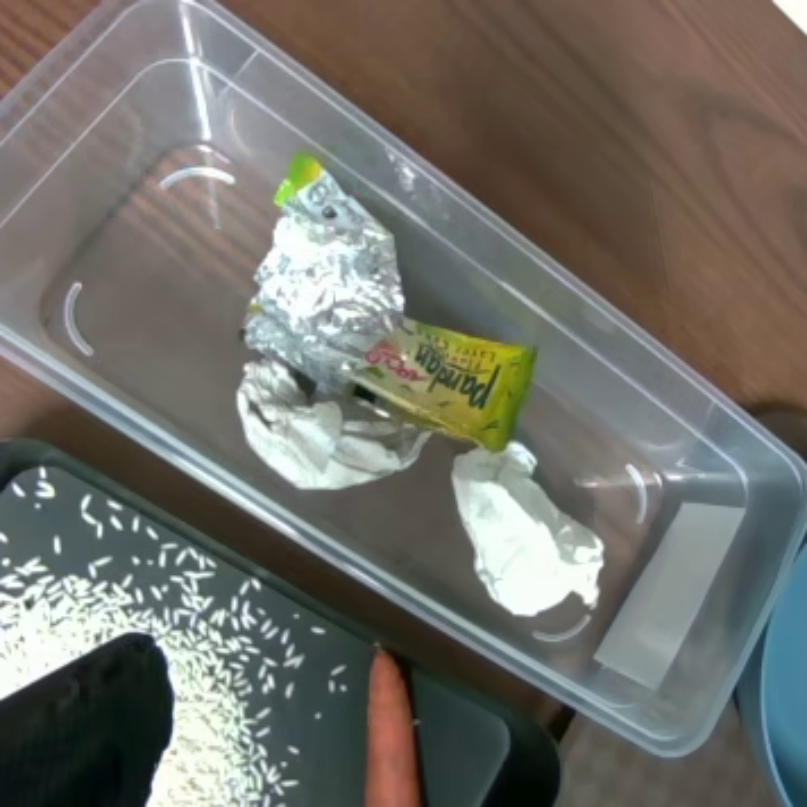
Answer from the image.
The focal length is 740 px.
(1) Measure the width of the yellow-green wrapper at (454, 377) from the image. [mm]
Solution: 69 millimeters
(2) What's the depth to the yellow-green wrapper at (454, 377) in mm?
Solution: 322 millimeters
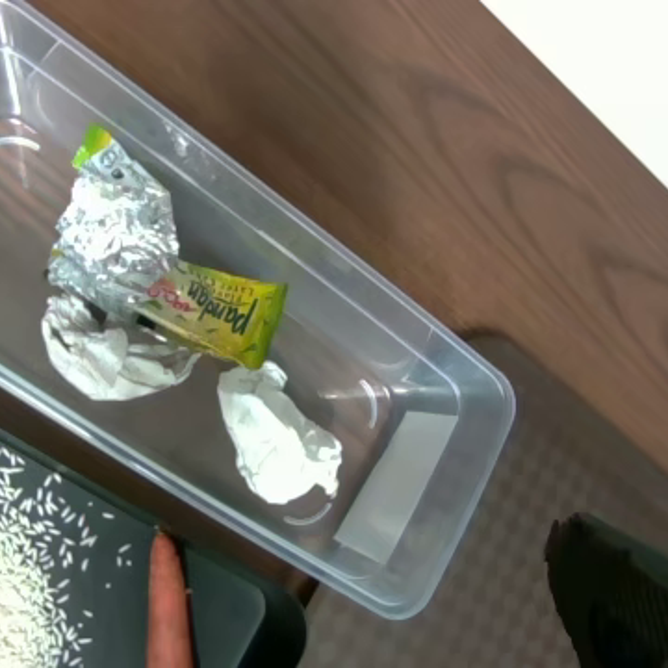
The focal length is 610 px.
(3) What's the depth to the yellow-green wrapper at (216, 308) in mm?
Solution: 321 millimeters
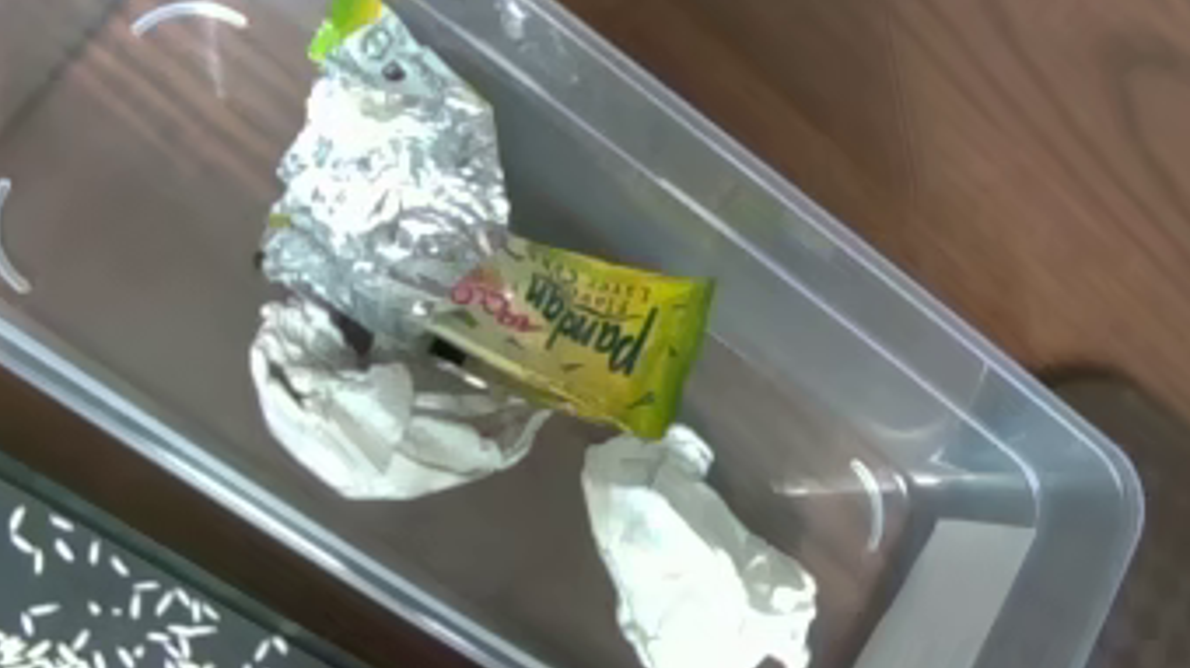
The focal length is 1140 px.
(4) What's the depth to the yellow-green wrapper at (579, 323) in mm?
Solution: 323 millimeters
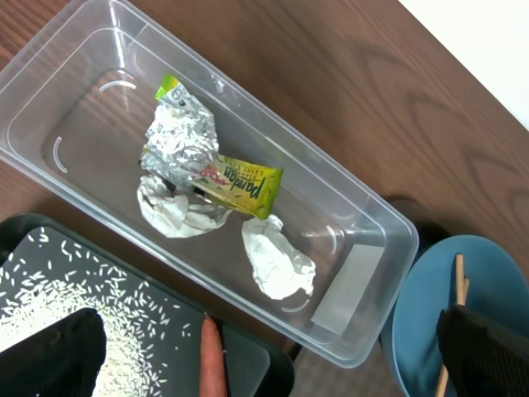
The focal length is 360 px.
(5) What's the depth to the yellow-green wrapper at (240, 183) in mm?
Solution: 321 millimeters
